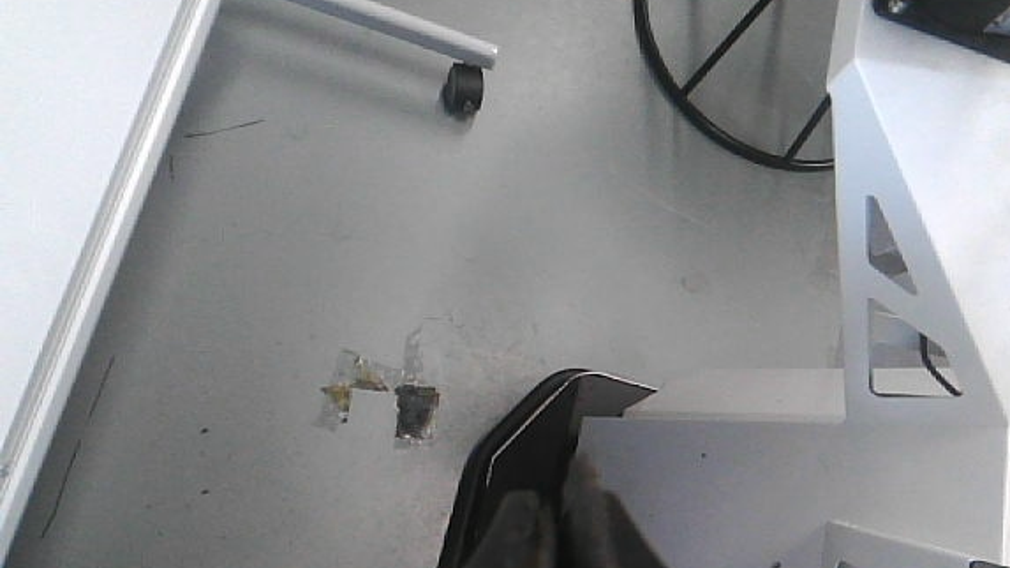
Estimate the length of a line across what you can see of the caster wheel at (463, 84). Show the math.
Actual size ~ 6.4 cm
Edges: (463, 64), (463, 115)
Apparent size = 115 - 64 = 51 px
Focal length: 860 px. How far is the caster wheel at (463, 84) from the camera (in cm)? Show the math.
Depth = focal length * actual size / apparent size = 860 * 6.4 / 51 = 107.9 cm
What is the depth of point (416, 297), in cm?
106.6
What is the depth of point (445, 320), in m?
1.068
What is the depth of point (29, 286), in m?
0.329
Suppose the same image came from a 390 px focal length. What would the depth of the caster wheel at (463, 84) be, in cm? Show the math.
Depth = focal length * actual size / apparent size = 390 * 6.4 / 51 = 48.9 cm
